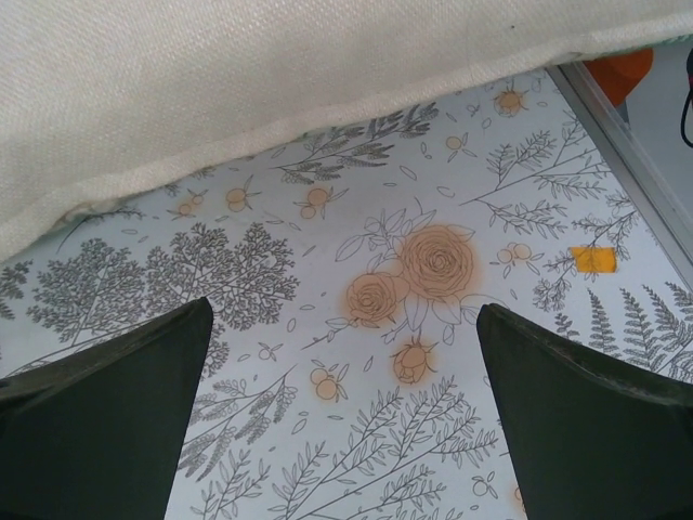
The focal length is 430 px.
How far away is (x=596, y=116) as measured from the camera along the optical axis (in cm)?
27.6

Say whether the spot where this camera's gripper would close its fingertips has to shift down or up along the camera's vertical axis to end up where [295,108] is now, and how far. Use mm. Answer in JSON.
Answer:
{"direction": "up", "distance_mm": 82}

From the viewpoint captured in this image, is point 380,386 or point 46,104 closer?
point 46,104

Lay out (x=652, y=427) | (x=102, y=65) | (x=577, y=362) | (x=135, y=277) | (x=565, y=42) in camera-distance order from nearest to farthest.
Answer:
1. (x=652, y=427)
2. (x=577, y=362)
3. (x=102, y=65)
4. (x=565, y=42)
5. (x=135, y=277)

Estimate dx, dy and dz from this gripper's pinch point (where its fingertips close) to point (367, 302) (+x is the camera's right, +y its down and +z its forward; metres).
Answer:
(0.012, 0.005, 0.079)

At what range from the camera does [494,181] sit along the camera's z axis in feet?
0.824

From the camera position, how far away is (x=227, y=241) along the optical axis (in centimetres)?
24.0

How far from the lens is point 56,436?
2.83 inches

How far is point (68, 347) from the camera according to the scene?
0.221 m

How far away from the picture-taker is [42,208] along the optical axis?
0.178 m

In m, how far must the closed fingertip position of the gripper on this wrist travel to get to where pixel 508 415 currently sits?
0.061

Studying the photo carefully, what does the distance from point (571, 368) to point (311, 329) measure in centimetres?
15.1

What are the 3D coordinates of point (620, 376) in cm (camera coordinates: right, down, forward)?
(5.4, 2.4, 8.4)

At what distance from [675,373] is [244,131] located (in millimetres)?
241

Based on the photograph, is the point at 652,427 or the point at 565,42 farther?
the point at 565,42

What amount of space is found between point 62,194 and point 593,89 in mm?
316

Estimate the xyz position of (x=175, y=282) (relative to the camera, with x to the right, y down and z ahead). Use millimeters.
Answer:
(-95, 13, 232)

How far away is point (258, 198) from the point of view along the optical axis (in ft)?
0.814

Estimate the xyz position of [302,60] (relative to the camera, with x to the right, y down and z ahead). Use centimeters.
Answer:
(-1.8, -7.6, 16.3)

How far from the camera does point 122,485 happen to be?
9.3 cm

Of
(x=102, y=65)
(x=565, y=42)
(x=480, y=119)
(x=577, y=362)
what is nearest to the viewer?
(x=577, y=362)

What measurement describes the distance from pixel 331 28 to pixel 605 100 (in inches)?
8.53

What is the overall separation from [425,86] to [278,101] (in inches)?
2.46

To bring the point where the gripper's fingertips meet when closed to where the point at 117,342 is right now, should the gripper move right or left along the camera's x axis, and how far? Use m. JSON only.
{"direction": "left", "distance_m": 0.055}

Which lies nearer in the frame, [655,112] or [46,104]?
[46,104]

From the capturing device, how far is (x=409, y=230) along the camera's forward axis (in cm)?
24.1

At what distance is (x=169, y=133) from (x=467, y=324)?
16.8 cm
